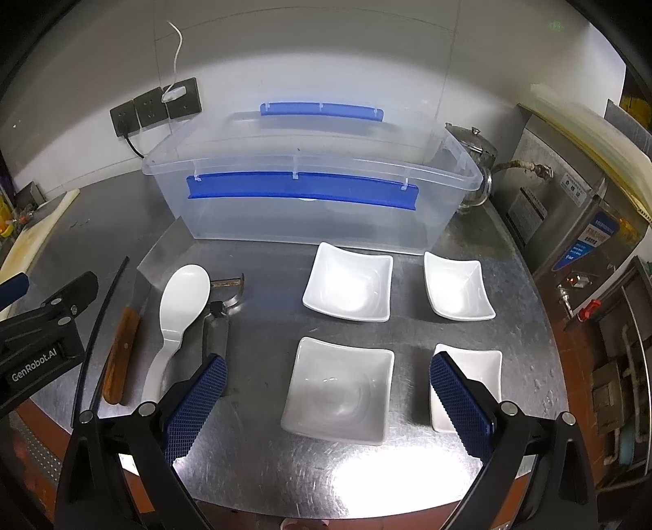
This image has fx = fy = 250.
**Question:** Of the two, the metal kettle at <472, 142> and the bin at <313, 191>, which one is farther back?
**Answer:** metal kettle

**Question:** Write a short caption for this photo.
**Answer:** A robot gripper reaches over a metal counter holding white dishes, utensils and a clear plastic tub.

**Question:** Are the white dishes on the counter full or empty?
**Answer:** Empty

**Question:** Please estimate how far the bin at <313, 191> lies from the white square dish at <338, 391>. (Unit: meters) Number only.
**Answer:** 0.19

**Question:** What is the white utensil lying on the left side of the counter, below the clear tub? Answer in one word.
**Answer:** Spoon

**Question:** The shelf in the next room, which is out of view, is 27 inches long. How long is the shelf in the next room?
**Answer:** 27 inches

